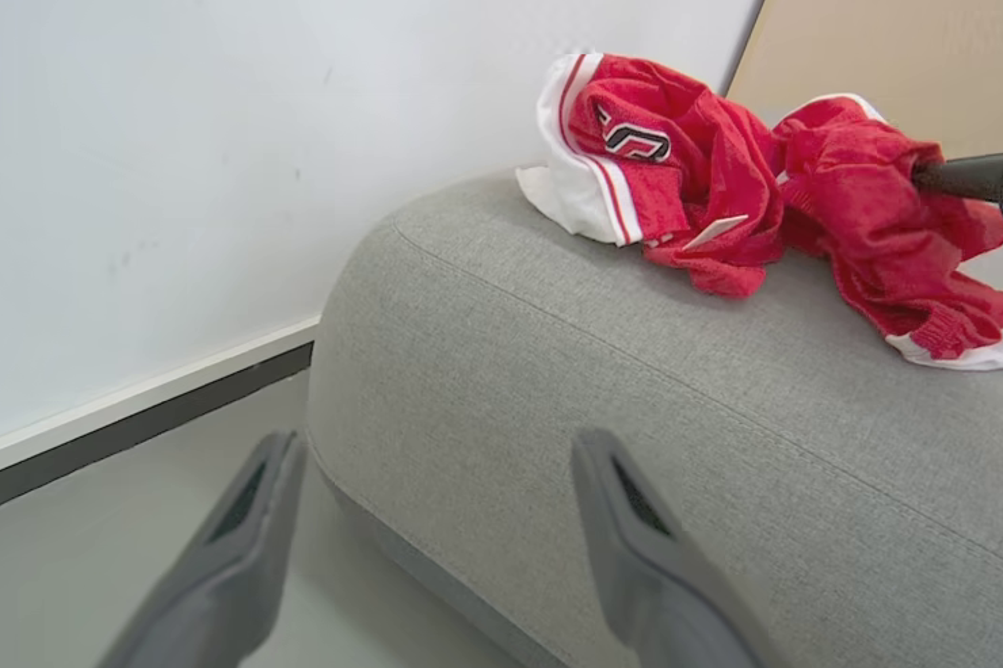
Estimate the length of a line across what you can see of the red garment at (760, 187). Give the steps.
Real size ≈ 27.5 cm
Opposite edges: (536, 111), (968, 257)
Size in the image = √((968 − 536)² + (257 − 111)²) = 456 px
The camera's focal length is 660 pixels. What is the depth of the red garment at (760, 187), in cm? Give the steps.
Depth = focal length × real size / size in the image = 660 × 27.5 / 456 = 39.8 cm
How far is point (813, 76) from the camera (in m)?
1.34
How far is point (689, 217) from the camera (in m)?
0.44
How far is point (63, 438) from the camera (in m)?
0.62
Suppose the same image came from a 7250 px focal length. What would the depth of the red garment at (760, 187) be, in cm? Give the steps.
Depth = focal length × real size / size in the image = 7250 × 27.5 / 456 = 437.2 cm
